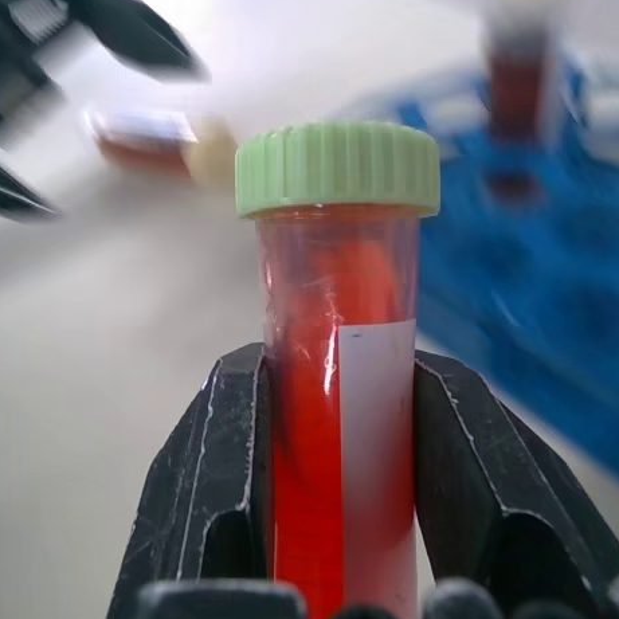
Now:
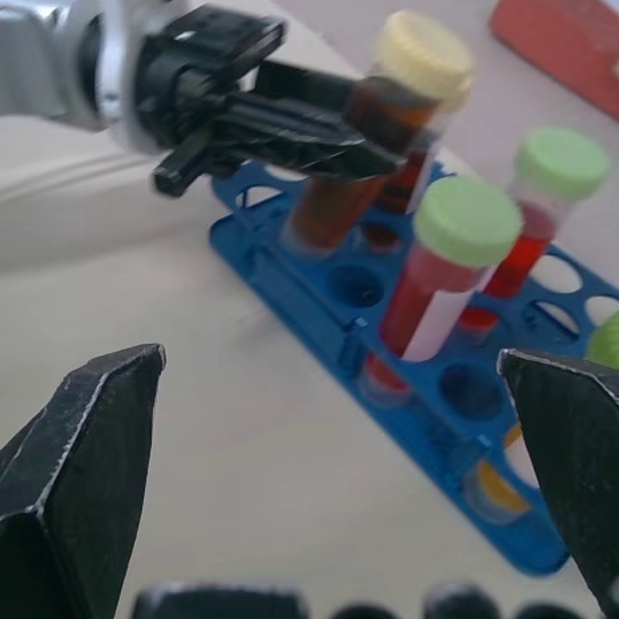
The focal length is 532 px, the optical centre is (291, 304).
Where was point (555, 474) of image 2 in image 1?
on the gripper
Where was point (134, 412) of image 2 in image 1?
on the gripper
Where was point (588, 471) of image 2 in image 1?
on the gripper
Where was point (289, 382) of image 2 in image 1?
hidden
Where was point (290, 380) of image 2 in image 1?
hidden
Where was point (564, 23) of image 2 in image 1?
out of view
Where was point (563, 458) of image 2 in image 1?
on the gripper
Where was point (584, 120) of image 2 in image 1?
out of view
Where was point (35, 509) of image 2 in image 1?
on the gripper
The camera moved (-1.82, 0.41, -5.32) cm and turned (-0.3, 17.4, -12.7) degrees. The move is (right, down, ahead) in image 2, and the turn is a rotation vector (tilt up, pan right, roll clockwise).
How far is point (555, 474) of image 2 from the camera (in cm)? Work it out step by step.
In image 1: it moves with the camera, so can't triangulate
Depth ~ 8.4 cm
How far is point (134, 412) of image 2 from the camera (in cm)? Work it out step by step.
In image 1: it moves with the camera, so can't triangulate
Depth ~ 8.5 cm
